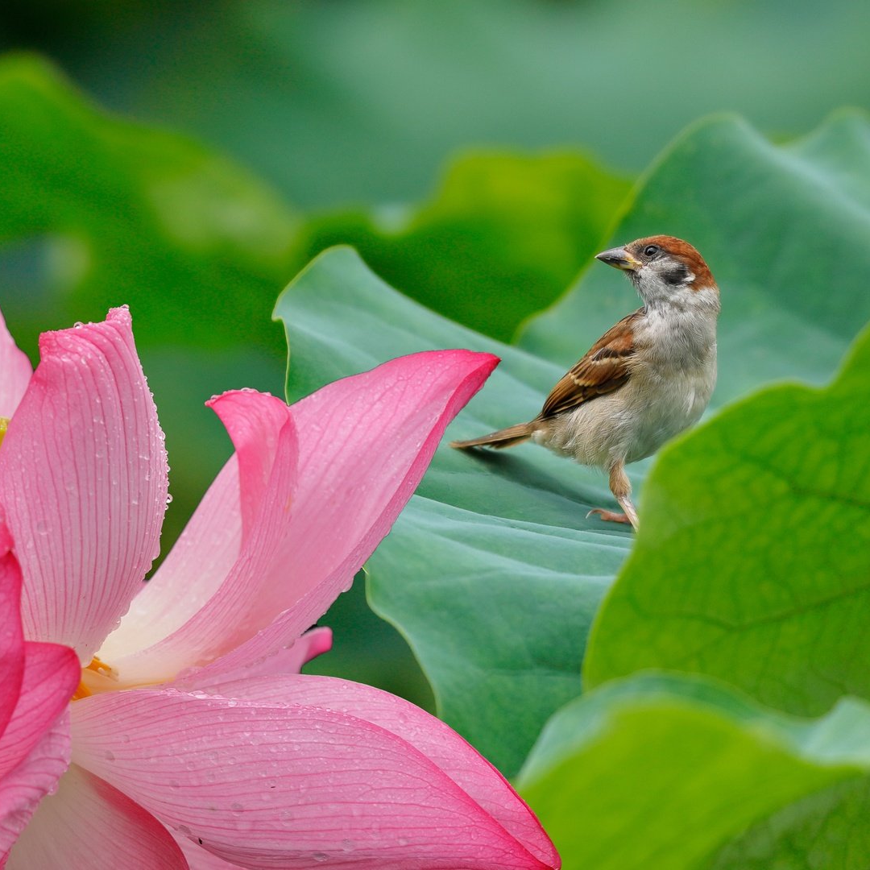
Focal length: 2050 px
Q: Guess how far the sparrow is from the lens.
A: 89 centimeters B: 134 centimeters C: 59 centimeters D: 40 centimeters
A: C
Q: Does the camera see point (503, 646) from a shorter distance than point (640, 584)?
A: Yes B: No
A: B
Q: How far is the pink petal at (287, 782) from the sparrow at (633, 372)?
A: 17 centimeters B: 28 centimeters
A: A
